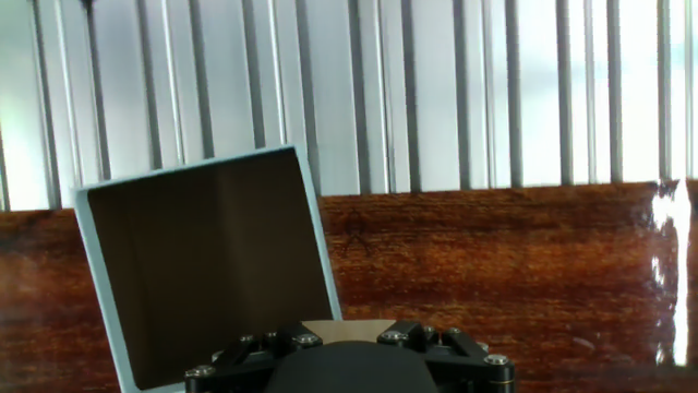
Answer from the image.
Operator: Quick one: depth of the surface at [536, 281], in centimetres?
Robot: Its depth is about 40.0 cm.
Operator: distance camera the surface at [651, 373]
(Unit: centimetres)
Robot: 40.8 cm from the camera.
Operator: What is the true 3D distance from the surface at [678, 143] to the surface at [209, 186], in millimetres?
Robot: About 373 mm.
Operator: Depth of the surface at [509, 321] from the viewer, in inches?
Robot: 15.8 in, roughly.
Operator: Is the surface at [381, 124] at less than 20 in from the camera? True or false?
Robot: true
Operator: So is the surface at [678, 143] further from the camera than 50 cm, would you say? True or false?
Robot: false
